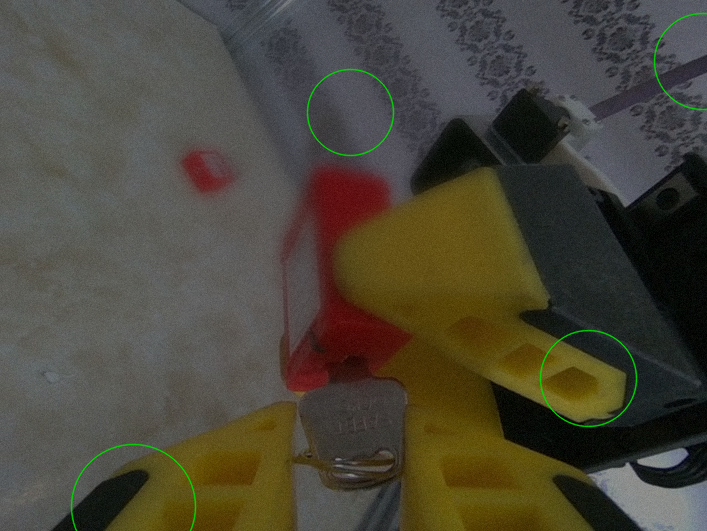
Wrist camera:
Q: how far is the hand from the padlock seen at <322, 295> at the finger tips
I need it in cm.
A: ~3.0 centimetres
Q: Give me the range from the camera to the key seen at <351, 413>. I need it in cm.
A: ~8.8 centimetres
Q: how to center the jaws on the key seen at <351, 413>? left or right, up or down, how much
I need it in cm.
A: 0.0 centimetres to the right / 0.7 centimetres up
